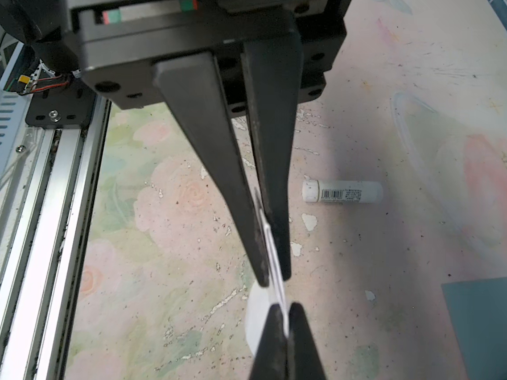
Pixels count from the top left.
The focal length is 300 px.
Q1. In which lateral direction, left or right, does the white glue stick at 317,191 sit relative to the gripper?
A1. right

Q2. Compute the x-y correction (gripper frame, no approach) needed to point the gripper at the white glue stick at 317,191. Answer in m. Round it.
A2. right 0.05 / down 0.12

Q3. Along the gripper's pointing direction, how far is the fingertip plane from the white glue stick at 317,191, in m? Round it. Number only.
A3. 0.24

